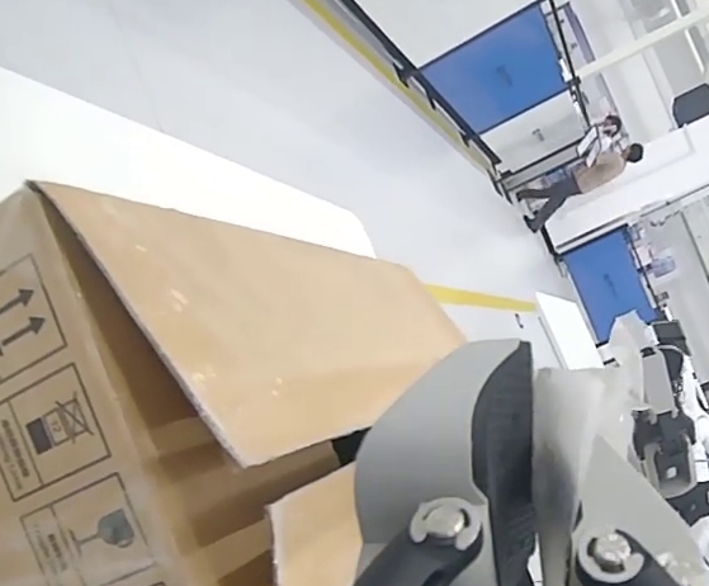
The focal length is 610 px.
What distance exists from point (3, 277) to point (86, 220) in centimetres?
3.3

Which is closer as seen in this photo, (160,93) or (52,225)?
(52,225)

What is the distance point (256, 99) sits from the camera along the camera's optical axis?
2235 mm

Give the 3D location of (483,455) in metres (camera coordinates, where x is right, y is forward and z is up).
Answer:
(0.021, 0.099, -0.027)

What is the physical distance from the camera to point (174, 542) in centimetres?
20.3

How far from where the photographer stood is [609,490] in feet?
0.30

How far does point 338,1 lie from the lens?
3373mm

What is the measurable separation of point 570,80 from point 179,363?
489.3 cm

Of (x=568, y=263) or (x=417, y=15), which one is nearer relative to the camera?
(x=417, y=15)

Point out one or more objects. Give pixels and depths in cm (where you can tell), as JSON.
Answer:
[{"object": "film", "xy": [578, 428]}, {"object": "box", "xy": [22, 481], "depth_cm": 23.1}]

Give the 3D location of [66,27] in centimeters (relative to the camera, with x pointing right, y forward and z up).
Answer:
(-61.5, 160.7, 57.3)

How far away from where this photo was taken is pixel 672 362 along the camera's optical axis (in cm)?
39.8

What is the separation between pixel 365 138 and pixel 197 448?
9.372 feet

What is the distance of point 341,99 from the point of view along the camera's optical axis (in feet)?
9.59

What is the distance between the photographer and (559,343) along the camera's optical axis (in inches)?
67.43

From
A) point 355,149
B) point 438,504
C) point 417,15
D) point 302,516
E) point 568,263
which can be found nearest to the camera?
point 438,504

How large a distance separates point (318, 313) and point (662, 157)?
194.93 inches

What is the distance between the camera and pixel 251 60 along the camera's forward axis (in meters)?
2.34
